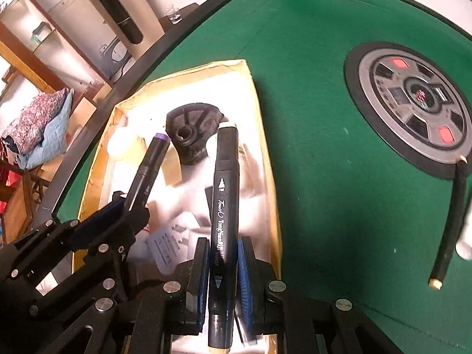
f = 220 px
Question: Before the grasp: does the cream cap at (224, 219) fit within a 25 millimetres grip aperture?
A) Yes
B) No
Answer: A) Yes

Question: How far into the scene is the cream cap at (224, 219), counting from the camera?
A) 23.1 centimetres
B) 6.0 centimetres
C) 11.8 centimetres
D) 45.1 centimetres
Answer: C) 11.8 centimetres

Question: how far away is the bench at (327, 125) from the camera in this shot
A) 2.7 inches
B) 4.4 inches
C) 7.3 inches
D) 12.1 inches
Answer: C) 7.3 inches

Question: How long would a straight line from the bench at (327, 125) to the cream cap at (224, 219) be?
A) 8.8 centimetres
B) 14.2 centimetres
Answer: B) 14.2 centimetres

